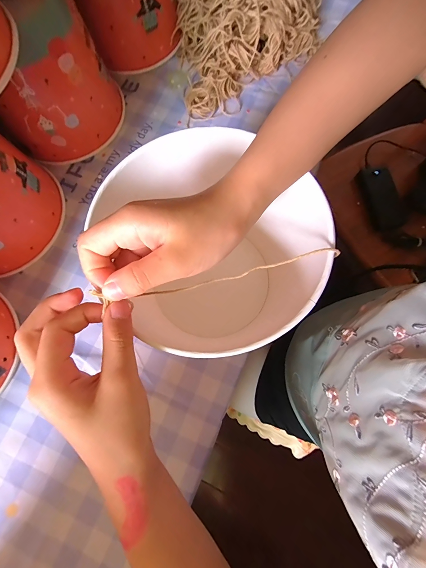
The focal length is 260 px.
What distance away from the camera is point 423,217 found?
0.64 metres

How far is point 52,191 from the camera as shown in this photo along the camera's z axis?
0.31 metres

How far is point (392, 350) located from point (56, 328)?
226mm

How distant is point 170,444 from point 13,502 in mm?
161

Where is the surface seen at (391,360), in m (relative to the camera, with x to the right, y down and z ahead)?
(0.130, 0.056, 0.193)

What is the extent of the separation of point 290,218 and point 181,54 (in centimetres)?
32.7

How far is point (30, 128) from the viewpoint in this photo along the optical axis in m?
0.29

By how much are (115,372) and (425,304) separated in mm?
213

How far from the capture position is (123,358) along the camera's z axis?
139 mm

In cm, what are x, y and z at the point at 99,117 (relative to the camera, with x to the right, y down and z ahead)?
(-13.8, -20.0, 31.8)

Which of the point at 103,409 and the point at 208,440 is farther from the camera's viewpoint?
the point at 208,440

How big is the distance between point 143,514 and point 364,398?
0.17 meters

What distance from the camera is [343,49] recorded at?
0.474ft

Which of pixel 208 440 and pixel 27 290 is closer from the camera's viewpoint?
pixel 208 440

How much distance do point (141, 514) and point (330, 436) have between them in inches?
6.43

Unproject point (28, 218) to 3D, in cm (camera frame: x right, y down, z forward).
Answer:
(-19.8, -6.9, 28.0)

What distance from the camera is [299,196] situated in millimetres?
205

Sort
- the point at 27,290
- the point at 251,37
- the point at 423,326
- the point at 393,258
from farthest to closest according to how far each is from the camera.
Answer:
the point at 393,258, the point at 251,37, the point at 27,290, the point at 423,326

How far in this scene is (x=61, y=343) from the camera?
0.446ft

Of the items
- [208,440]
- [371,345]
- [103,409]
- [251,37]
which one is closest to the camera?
[103,409]

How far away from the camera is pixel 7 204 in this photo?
25.5 centimetres

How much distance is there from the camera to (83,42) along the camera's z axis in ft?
0.90

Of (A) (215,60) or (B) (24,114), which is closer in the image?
(B) (24,114)
